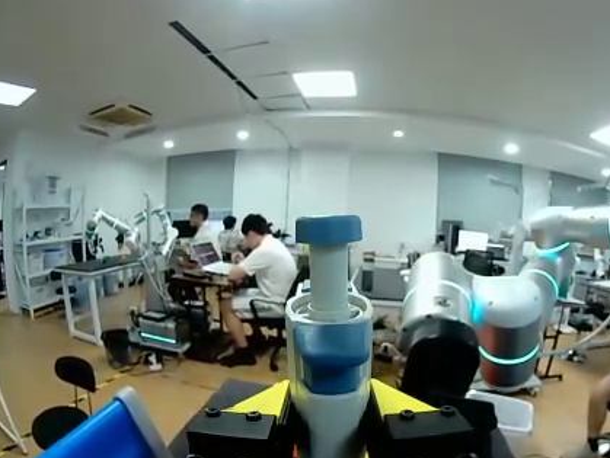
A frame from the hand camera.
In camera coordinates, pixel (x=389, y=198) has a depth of 5184 mm.
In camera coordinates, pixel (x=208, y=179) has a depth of 5875 mm.
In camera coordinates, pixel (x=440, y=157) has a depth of 5033 mm.
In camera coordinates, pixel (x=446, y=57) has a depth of 2122 mm.
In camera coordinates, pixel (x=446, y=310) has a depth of 323 mm.
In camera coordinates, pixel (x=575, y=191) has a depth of 4407 mm.
